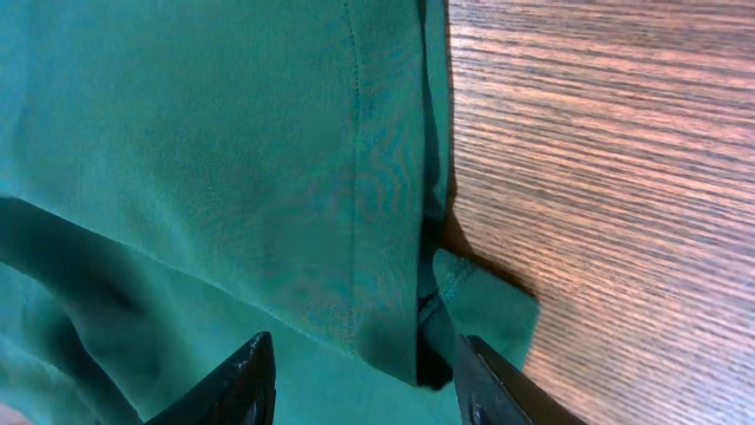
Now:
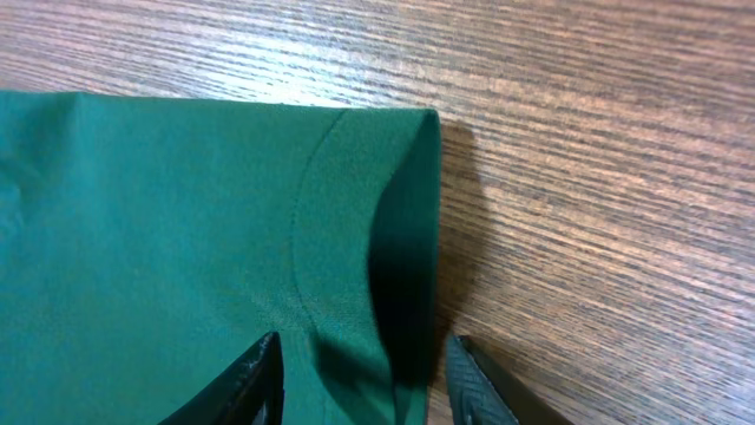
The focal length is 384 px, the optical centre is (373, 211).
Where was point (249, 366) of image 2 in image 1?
on the gripper
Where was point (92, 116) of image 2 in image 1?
out of view
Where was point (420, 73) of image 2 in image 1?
out of view
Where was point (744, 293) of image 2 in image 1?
out of view
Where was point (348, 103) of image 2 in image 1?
out of view
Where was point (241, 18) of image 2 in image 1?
out of view
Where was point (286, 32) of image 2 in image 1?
out of view
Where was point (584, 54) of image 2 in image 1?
out of view
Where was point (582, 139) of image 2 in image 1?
out of view
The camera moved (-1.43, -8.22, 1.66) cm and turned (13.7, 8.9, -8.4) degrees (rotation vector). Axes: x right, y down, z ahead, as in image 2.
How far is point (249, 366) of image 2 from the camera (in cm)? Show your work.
Match in image 1: it moves with the camera, so can't triangulate
Depth by eye ≈ 7.3 cm
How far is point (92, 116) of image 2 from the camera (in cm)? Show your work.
Match in image 1: out of view, so can't triangulate
Depth by eye ≈ 14.9 cm
